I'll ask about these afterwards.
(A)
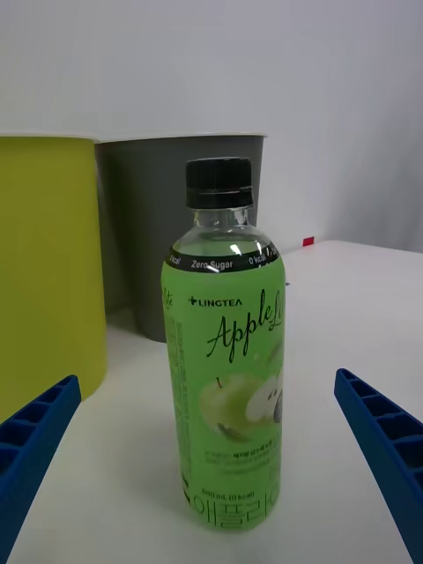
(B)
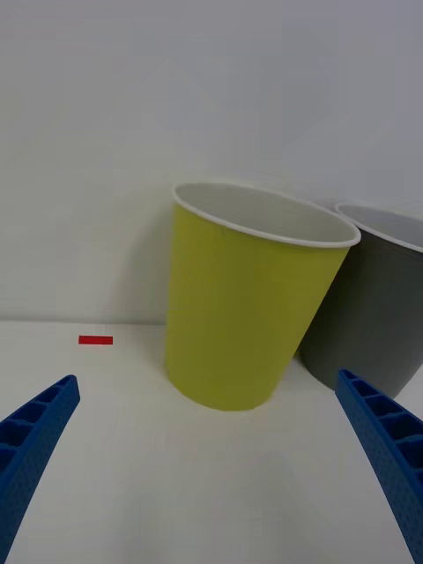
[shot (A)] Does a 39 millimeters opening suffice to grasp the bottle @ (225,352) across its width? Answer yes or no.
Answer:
no
